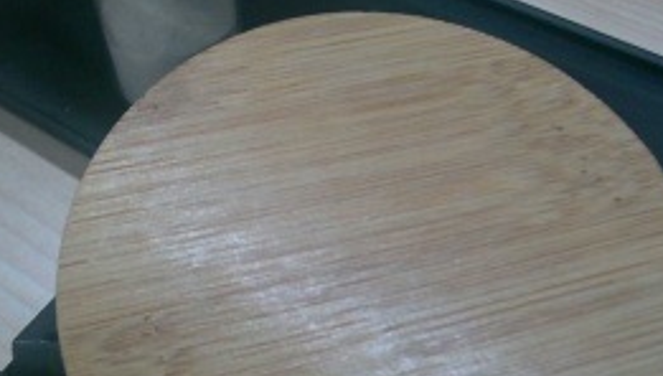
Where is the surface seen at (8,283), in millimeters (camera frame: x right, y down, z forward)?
(-126, 37, 204)

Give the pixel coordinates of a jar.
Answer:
[387, 278]

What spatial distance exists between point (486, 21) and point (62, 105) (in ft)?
0.701

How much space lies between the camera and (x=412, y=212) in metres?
0.056

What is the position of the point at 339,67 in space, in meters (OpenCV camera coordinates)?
(0.001, -0.014, 0.064)

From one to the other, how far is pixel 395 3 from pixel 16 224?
0.702 ft

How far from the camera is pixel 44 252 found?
0.699 feet

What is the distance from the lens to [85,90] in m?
0.249

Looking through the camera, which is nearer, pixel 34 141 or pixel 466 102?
pixel 466 102

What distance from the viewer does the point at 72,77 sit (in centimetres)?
25.2

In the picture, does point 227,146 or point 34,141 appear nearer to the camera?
point 227,146

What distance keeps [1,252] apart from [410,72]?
20.8cm

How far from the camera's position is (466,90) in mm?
63

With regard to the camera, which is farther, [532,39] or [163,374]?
[532,39]

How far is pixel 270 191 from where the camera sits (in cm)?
5.6

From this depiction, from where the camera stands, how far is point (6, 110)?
0.779 ft

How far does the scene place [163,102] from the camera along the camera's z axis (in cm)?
6.0
